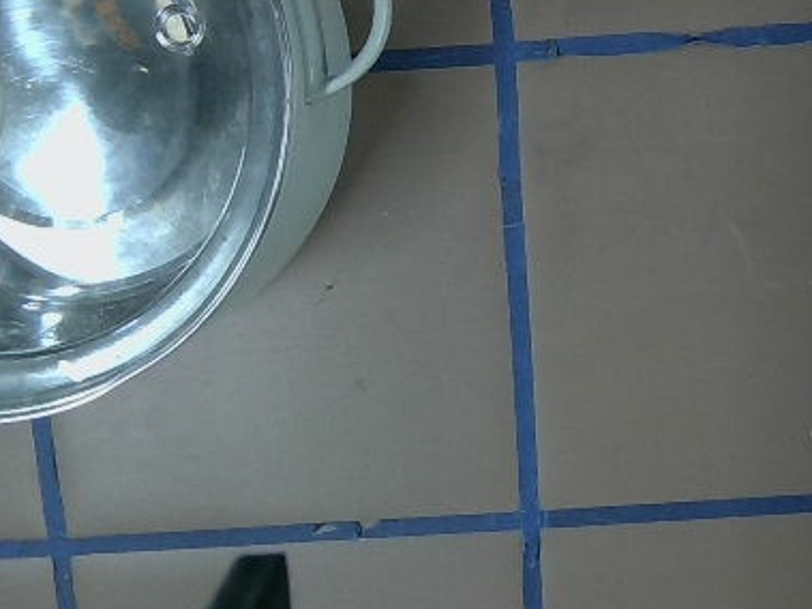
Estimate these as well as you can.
> Check the distance from my fingertips to the lid near (58, 48). (in mm) No need to be exact.
357
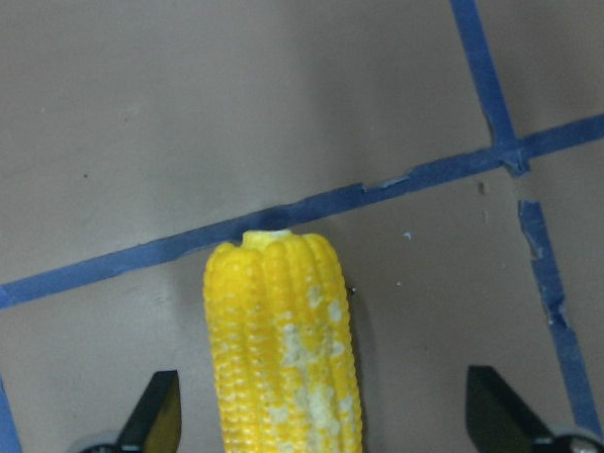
> Check the distance from my fingertips to the corn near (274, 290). (in mm) No need to be exact.
37
